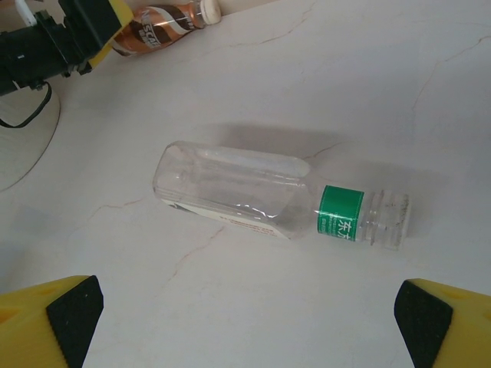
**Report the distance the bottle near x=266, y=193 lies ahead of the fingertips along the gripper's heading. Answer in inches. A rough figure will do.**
5 inches

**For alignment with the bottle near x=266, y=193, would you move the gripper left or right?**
Right

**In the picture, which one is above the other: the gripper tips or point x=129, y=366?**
The gripper tips

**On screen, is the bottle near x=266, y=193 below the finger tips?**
No

